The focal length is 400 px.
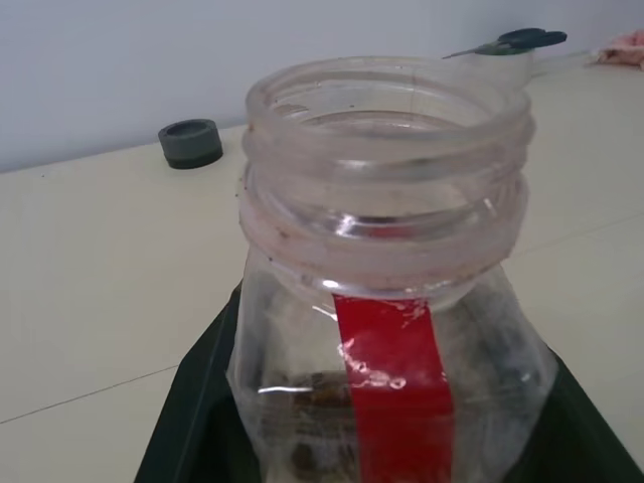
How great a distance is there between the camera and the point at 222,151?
1.538 ft

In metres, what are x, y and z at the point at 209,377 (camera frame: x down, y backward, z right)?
(0.022, -0.064, -0.018)

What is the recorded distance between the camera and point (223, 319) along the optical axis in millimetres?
76

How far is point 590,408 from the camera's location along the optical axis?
2.57 inches

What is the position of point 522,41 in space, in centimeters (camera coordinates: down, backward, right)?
(-29.7, -56.3, 29.2)

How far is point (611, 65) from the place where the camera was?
61.1cm

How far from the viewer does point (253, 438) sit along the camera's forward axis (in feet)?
0.20

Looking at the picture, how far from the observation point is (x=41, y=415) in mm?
202

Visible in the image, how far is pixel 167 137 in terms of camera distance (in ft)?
1.43

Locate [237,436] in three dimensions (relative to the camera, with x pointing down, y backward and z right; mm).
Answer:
(30, -62, -13)

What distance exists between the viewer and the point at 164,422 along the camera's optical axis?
5.9 centimetres

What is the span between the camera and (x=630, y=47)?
58.3cm
